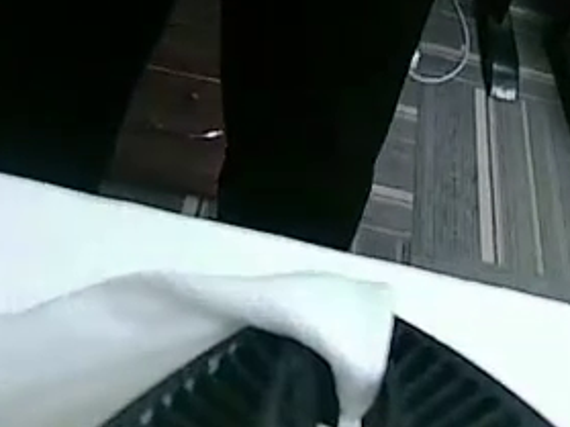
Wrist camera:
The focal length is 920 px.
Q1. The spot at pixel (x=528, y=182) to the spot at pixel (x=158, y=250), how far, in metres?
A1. Looks like 1.327 metres.

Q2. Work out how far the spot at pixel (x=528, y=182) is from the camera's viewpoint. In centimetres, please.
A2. It's 165.0 centimetres away.

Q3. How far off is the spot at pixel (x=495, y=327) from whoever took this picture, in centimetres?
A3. That's 41.1 centimetres.

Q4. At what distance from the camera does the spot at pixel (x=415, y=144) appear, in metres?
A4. About 1.675 metres from the camera.

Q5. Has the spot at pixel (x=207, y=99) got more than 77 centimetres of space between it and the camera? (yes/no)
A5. yes

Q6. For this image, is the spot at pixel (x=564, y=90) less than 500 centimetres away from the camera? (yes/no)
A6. yes

